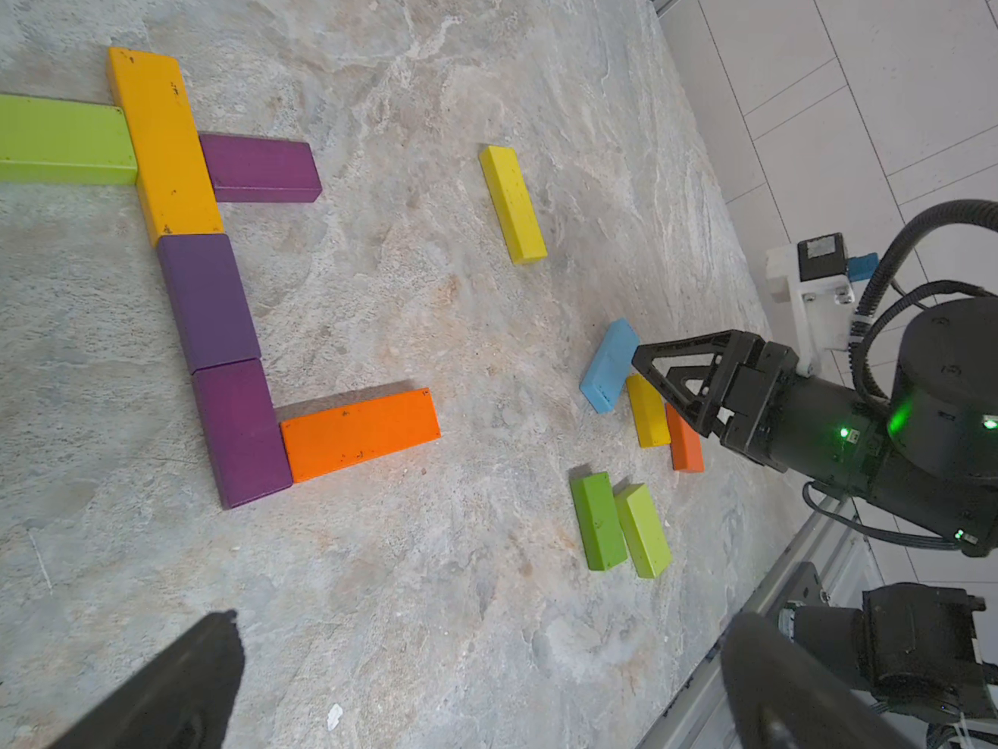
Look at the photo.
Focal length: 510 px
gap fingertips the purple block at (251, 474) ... 16.3 cm
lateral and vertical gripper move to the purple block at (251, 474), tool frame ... 10.2 cm to the left / 6.1 cm down
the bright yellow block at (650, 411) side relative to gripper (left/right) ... right
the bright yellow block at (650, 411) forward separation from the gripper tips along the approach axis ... 29.7 cm
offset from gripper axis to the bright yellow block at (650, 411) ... 13.9 cm to the right / 15.6 cm down
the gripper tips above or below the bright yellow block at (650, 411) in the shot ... below
